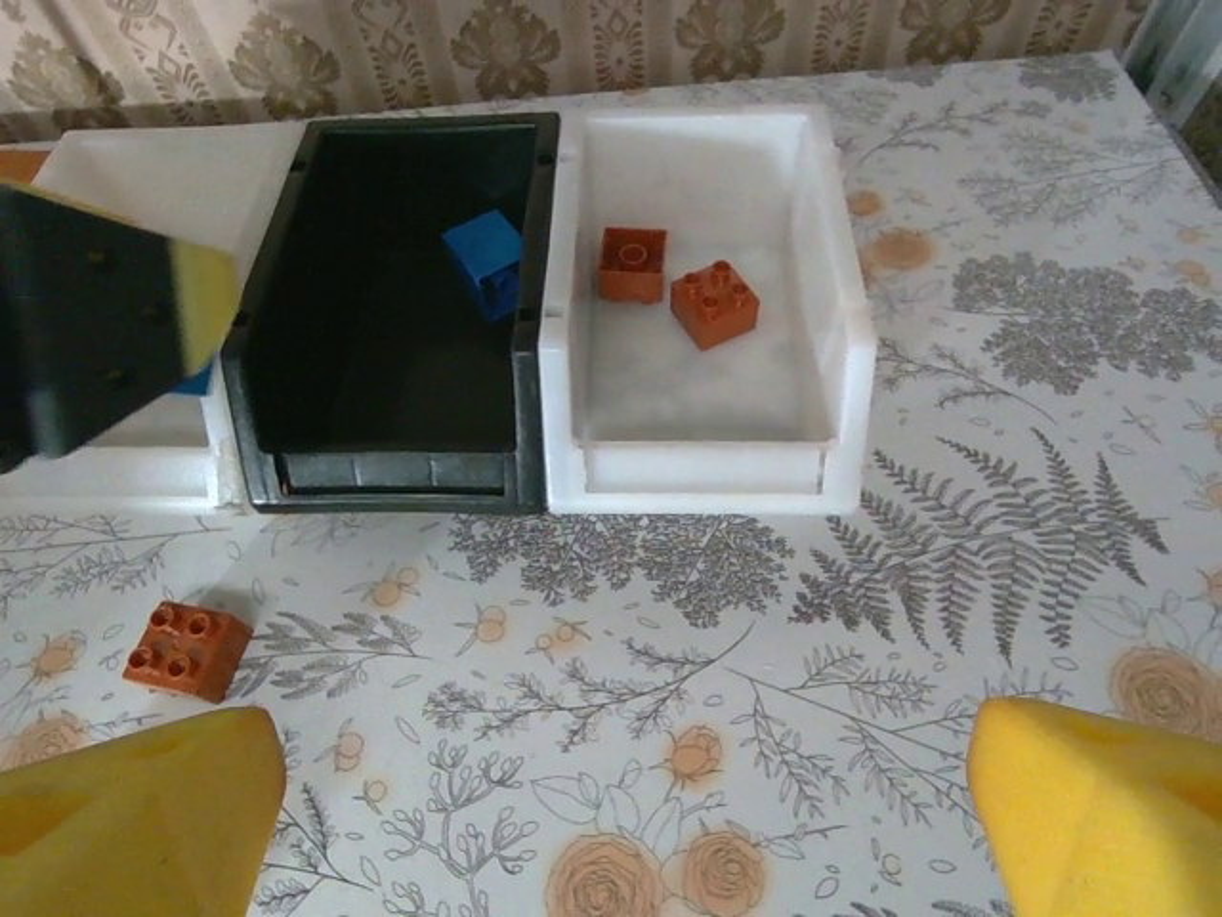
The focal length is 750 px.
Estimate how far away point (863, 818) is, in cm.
25.7
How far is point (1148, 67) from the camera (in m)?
0.477
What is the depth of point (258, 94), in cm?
48.4
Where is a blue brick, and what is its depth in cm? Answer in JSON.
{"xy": [485, 243], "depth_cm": 36.3}
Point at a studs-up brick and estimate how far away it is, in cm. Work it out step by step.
Position in the image: (188, 650)
Opposite edges: (143, 635), (236, 666)
Size in the image = √((236 - 143)² + (666 - 635)²) = 98 px
Actual size ≈ 3.6 cm
Depth = focal length · actual size / size in the image = 750 · 3.6 / 98 = 27.6 cm
